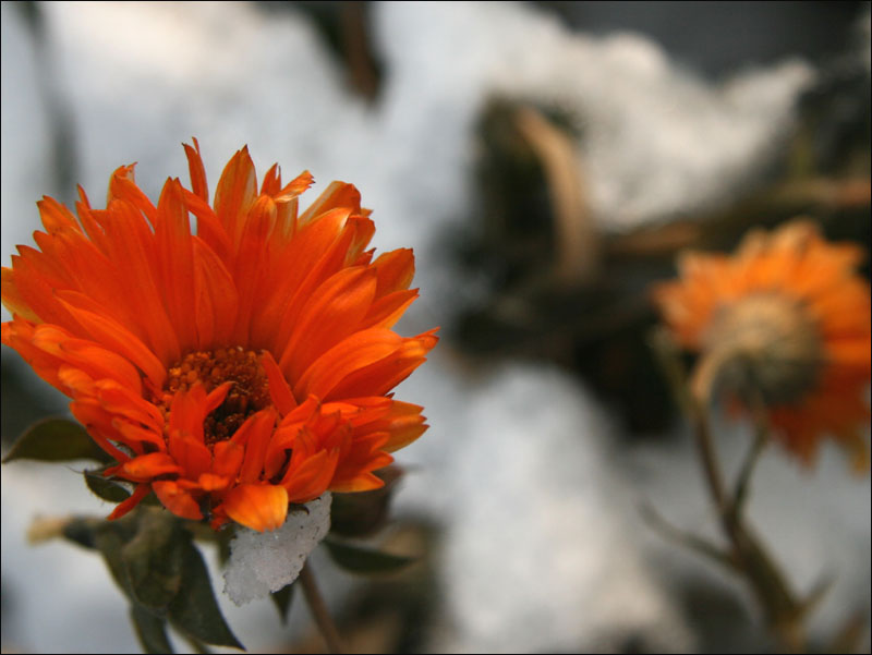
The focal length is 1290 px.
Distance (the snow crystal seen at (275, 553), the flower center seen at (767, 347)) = 6.3 inches
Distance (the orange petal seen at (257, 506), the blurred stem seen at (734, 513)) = 5.1 inches
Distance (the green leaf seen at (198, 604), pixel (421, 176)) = 7.5 inches
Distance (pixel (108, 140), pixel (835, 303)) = 6.9 inches
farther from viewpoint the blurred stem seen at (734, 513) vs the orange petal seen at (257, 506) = The blurred stem
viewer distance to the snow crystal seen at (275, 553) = 6.9 inches
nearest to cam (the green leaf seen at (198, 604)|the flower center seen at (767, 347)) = The green leaf
